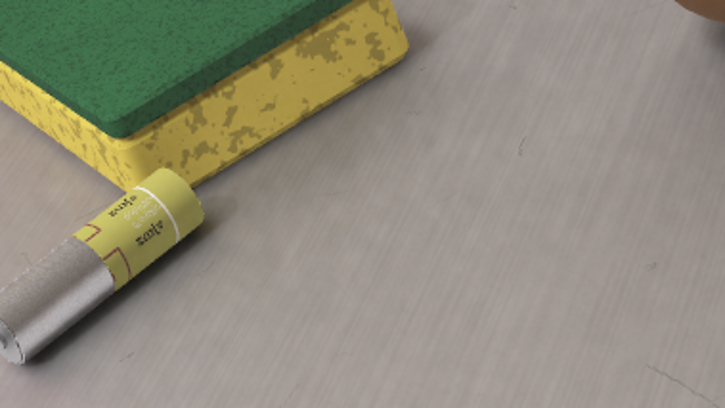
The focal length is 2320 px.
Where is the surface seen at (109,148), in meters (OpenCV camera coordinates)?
(-0.054, -0.012, 0.491)

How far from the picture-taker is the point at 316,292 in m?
0.439

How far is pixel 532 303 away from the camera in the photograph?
40.8cm

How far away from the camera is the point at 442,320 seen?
0.414m

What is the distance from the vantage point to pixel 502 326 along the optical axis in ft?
1.329

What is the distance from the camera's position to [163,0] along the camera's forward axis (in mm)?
524

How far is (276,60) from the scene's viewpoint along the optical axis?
1.621 ft

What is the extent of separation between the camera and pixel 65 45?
0.524 metres

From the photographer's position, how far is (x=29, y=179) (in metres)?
0.531

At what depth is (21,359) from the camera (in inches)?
17.85

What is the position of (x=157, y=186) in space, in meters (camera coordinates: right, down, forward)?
(-0.042, -0.004, 0.470)
